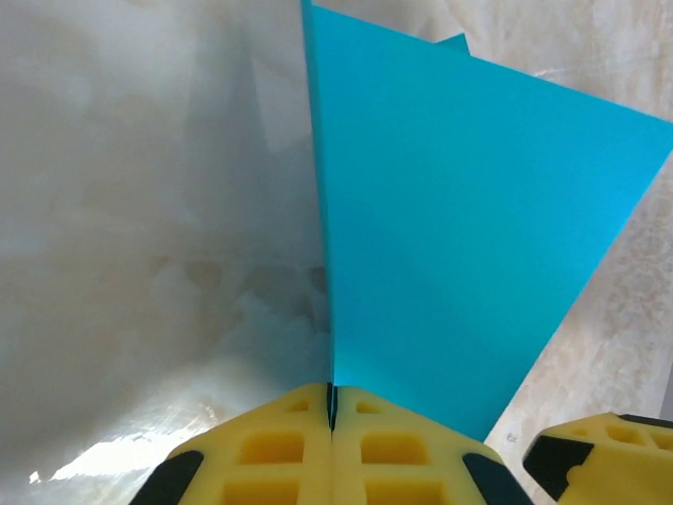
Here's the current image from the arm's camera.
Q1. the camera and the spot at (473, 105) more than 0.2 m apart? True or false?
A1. False

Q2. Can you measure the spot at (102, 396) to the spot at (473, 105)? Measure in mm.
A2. 105 mm

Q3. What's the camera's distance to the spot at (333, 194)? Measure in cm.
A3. 10.3 cm

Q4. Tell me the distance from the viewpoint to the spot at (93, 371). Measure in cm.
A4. 8.6 cm

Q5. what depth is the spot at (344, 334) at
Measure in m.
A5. 0.113 m

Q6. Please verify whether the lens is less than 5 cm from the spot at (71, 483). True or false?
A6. False

